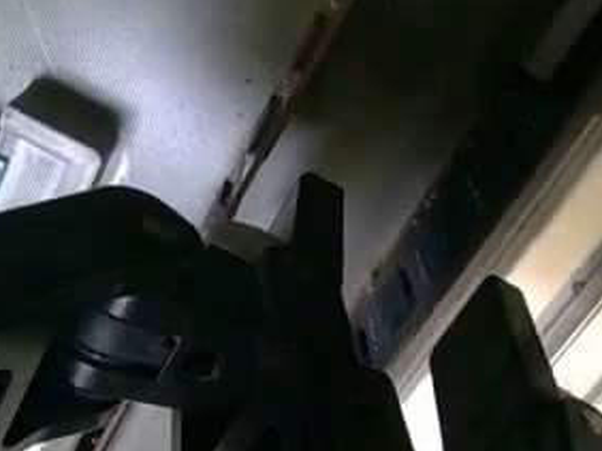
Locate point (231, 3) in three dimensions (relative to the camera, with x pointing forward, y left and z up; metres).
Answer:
(0.144, 0.011, 0.036)

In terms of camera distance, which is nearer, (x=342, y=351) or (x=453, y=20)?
(x=342, y=351)

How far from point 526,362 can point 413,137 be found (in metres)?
0.050

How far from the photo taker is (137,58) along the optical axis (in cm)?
14.9

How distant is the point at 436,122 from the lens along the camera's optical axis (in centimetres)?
15.3

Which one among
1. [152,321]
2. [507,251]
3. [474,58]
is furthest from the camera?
[507,251]

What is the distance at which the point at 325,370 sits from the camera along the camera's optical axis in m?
0.097

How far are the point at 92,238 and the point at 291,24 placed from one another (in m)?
0.060

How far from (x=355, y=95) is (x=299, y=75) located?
0.43 inches

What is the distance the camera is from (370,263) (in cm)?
16.3

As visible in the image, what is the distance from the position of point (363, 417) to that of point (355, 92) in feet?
0.248

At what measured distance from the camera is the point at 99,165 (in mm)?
149

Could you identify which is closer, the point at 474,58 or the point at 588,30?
the point at 588,30

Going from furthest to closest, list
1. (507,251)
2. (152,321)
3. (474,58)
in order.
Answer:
(507,251), (474,58), (152,321)

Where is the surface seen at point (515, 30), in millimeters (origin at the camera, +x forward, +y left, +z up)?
(146, -37, 33)

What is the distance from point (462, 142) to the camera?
154mm

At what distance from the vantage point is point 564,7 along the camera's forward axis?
125 mm

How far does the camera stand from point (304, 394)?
9.5 centimetres

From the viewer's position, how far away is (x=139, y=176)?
0.516 feet

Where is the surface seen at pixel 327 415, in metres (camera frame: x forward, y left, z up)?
(0.089, -0.003, -0.020)

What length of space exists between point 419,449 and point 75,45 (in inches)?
4.42
